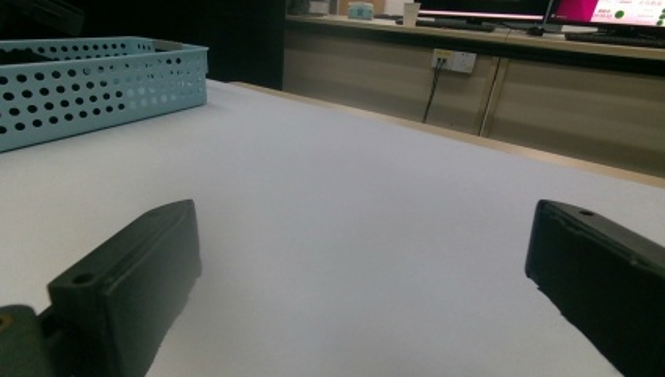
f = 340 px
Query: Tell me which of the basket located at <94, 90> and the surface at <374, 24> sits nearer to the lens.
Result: basket located at <94, 90>
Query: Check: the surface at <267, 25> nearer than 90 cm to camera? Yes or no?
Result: No
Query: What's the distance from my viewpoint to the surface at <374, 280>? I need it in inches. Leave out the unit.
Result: 8.7
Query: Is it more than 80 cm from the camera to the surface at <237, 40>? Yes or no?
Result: Yes
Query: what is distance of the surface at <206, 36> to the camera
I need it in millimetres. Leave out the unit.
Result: 1082
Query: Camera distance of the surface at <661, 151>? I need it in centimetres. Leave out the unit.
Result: 121.8
